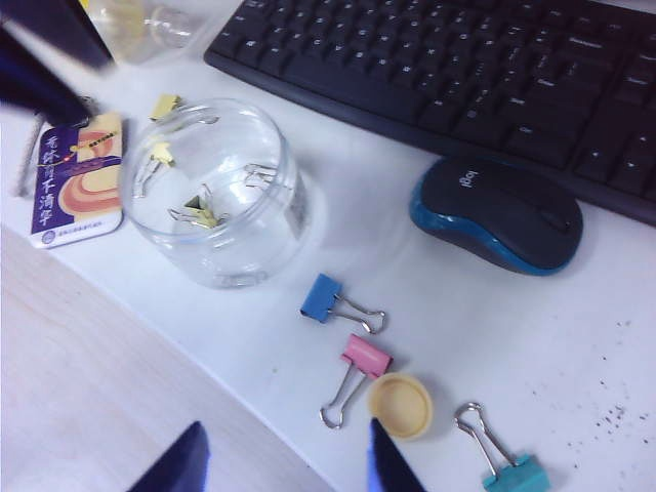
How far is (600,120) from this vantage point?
0.28 metres

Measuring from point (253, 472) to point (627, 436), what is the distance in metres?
0.21

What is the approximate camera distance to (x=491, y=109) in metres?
0.30

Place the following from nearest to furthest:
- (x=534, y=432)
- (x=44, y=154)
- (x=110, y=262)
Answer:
(x=534, y=432) < (x=110, y=262) < (x=44, y=154)

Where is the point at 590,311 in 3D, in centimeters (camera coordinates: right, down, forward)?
(13.9, 3.6, 25.4)

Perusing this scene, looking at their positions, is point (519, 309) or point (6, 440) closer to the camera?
point (519, 309)

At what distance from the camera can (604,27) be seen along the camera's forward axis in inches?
12.12

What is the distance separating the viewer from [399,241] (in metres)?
0.29

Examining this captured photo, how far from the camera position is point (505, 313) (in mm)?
261

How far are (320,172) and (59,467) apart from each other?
0.890 feet

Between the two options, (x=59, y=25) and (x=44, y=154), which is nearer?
(x=59, y=25)

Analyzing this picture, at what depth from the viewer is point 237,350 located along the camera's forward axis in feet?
0.91

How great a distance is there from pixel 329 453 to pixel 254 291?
105 mm

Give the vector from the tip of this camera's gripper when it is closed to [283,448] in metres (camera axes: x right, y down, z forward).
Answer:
(-0.024, 0.094, 0.206)

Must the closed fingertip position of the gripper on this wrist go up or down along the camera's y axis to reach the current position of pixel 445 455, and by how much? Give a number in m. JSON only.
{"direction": "down", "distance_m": 0.068}

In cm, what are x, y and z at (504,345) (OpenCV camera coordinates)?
(9.2, 5.5, 25.3)

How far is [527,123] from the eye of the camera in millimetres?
291

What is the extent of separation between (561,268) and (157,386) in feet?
0.91

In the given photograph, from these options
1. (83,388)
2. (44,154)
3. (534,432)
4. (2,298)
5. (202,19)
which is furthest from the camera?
(202,19)

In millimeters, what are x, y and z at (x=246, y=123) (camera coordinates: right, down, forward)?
(-55, -76, 294)

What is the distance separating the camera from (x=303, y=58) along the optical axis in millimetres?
355

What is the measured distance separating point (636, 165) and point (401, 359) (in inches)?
6.84

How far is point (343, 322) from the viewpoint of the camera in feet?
0.90

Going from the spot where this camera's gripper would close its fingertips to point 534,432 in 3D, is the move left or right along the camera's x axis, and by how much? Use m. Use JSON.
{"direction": "right", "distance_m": 0.108}

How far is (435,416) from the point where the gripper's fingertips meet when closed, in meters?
0.17

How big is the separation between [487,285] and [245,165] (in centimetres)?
18.8

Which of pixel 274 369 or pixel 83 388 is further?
pixel 83 388
